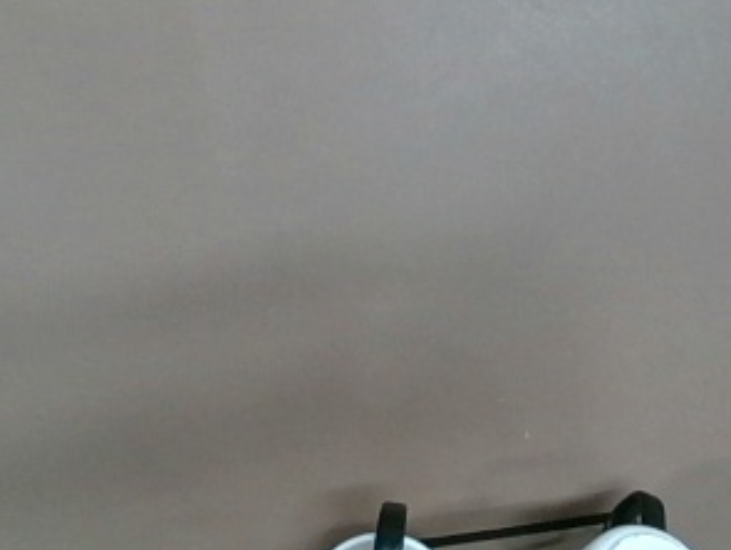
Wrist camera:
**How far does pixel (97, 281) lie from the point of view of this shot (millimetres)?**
approximately 656 mm

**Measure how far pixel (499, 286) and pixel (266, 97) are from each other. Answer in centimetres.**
approximately 20 cm

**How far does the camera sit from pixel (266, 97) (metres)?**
approximately 0.63 m

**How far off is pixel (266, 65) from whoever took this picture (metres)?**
approximately 0.62 m

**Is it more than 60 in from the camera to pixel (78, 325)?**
no

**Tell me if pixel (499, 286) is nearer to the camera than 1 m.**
yes

